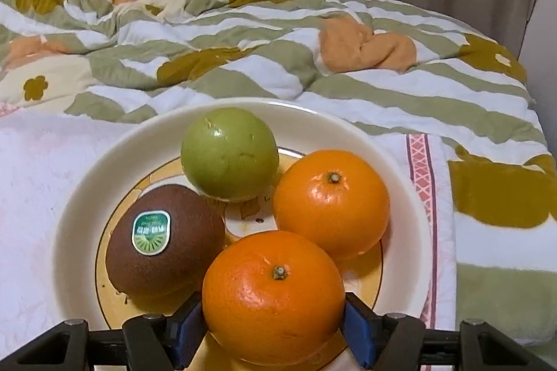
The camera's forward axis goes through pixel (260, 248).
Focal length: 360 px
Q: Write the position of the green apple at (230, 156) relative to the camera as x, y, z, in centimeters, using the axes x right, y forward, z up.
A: (-2.1, 18.4, 3.0)
